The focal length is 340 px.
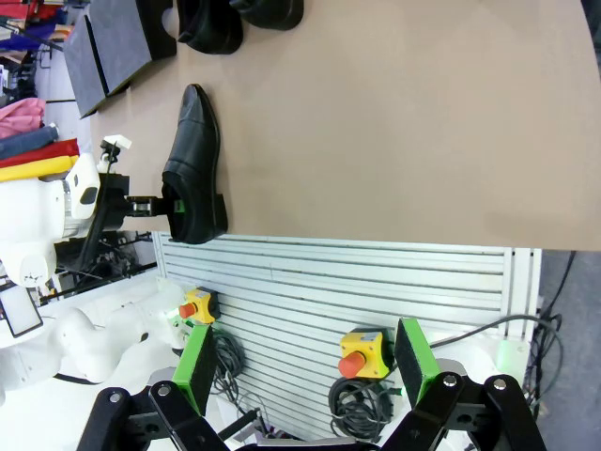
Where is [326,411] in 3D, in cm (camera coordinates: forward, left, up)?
(75.1, -6.4, -43.4)

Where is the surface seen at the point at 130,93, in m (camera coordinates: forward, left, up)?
(0.717, 0.414, 0.339)

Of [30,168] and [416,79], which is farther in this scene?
[30,168]

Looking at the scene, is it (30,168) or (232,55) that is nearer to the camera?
(232,55)

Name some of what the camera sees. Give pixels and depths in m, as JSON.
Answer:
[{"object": "slatted aluminium rail", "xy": [376, 272], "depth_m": 0.590}]

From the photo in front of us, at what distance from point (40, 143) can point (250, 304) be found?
1.67m

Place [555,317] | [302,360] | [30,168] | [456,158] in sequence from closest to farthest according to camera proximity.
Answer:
1. [456,158]
2. [302,360]
3. [555,317]
4. [30,168]

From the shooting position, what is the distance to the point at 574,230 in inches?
10.77

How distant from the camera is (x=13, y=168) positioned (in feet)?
4.37

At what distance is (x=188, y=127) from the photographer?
0.53 meters

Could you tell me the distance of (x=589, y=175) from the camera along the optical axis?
9.94 inches

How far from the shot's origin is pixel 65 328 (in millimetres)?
688

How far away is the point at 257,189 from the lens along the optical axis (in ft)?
1.74

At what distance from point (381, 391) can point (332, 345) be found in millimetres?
143

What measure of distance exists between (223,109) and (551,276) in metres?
1.20

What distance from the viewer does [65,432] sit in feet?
2.28

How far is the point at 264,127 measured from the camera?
1.618ft

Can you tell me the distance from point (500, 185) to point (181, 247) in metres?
0.86
